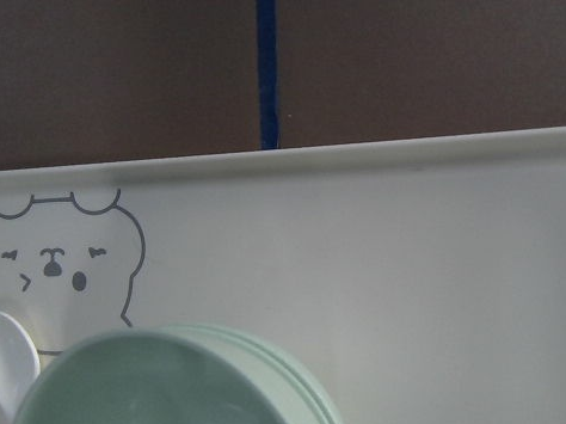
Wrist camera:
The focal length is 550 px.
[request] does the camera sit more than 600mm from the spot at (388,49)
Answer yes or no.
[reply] no
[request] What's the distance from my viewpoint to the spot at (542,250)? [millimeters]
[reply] 237mm
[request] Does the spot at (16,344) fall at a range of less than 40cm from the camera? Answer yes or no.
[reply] yes
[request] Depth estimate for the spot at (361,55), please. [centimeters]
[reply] 26.9cm
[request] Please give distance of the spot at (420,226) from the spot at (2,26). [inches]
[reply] 10.4in
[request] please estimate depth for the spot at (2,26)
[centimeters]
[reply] 33.1cm
